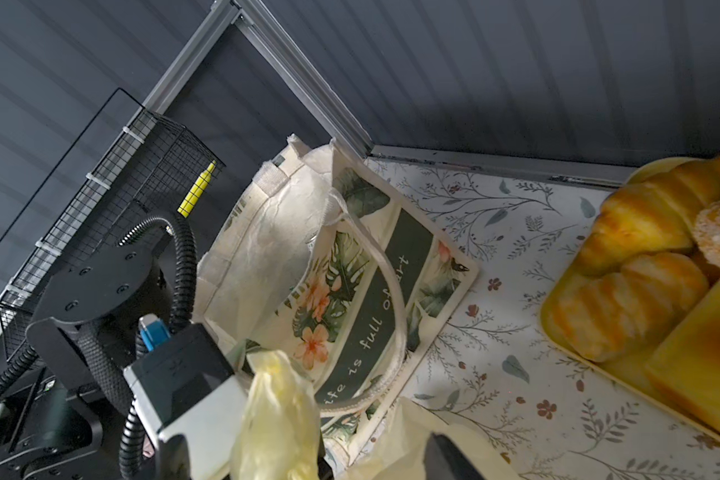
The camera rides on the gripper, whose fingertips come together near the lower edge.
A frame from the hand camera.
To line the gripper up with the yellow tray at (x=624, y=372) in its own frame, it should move 28.2 centimetres to the right and 15.8 centimetres down.
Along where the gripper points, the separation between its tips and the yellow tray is 18.3 centimetres.
